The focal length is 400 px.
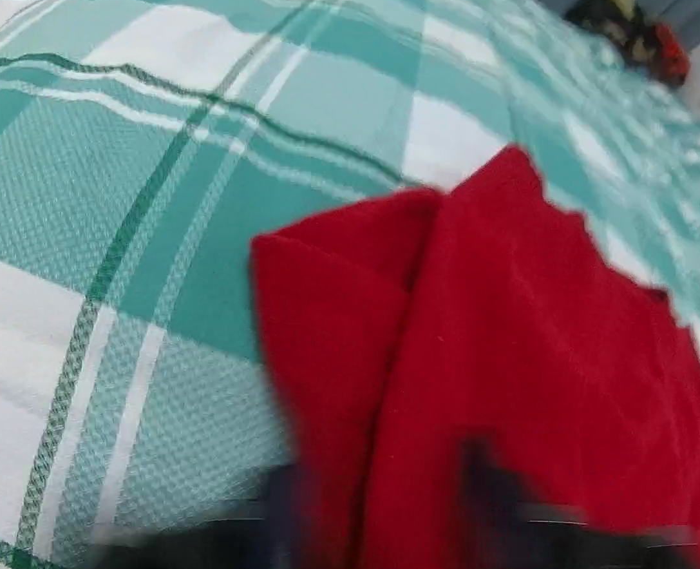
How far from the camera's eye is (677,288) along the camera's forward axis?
298 mm

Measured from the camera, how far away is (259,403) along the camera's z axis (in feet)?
0.333

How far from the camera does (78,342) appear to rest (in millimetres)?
89

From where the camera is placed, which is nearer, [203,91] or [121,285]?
[121,285]

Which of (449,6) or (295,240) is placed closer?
(295,240)

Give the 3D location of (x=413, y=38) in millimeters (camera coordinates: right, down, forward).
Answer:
(43, -190, 261)

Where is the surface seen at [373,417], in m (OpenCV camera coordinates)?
(0.006, 0.034, 0.099)

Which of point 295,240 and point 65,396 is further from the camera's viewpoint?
point 295,240

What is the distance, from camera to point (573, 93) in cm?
43.7

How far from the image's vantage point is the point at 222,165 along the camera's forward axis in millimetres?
134

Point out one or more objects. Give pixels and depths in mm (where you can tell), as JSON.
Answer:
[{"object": "red garment", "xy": [522, 359]}, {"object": "green-and-white checked bedspread", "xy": [71, 229], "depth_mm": 102}]

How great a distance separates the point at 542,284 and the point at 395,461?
0.109 m

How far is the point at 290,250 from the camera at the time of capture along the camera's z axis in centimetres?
11.9

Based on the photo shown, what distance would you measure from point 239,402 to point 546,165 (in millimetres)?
253

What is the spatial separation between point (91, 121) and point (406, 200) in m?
0.128

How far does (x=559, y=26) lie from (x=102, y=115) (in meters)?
1.277

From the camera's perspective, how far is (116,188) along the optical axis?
114 mm

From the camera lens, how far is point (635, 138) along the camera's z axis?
0.536 meters
